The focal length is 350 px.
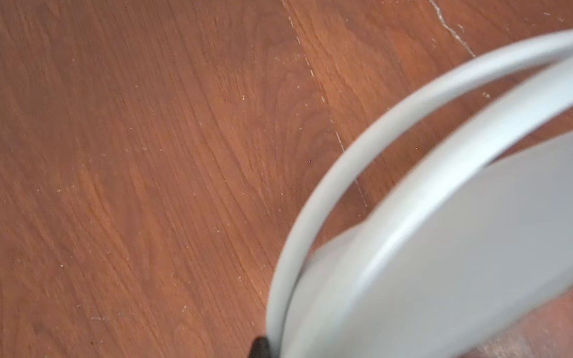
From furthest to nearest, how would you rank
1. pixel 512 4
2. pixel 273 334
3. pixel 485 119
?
pixel 512 4 > pixel 273 334 > pixel 485 119

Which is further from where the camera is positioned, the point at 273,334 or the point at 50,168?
the point at 50,168

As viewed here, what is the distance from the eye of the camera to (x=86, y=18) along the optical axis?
24.8 centimetres

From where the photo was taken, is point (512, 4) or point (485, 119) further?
point (512, 4)

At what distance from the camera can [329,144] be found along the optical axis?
24.3cm

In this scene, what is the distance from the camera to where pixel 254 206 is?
247mm

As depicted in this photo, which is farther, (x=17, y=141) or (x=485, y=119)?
(x=17, y=141)

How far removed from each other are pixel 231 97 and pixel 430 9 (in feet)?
0.50

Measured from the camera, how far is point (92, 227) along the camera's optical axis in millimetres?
252

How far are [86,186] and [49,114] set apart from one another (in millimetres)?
58

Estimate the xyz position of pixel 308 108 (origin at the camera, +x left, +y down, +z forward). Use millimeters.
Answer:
(-15, -47, 244)

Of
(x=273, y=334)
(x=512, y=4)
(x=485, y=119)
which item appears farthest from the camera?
(x=512, y=4)

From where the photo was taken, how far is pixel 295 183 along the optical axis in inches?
9.65

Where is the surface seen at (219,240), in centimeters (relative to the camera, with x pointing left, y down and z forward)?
(4.8, 4.0, 24.8)

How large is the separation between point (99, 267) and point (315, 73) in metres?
0.20

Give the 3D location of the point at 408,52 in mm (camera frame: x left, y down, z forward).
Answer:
(-85, -83, 240)

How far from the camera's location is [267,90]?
244mm

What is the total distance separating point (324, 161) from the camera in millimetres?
244

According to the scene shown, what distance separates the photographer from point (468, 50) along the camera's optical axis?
239 mm

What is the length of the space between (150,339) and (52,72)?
19.5cm

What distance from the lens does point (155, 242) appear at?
0.25m

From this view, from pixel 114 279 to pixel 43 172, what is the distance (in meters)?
0.09

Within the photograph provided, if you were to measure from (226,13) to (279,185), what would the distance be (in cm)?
12.2
